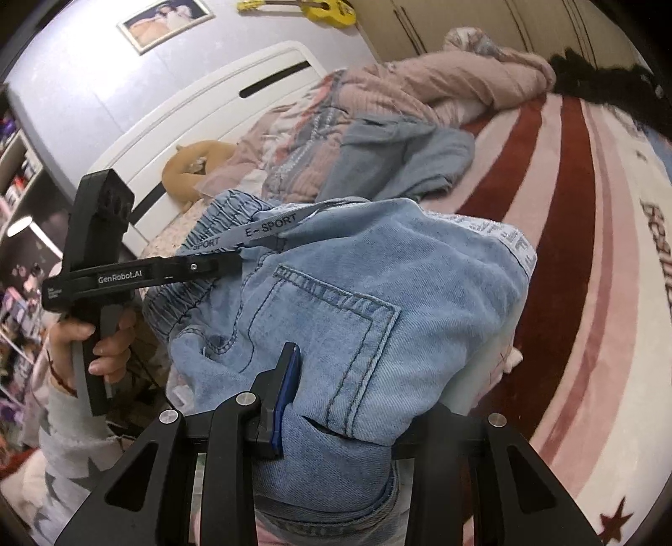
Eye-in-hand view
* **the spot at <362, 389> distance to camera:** 8 centimeters
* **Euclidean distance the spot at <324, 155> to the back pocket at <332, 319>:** 46 centimeters
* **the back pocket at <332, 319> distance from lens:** 11 centimeters
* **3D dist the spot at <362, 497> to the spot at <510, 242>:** 13 centimeters
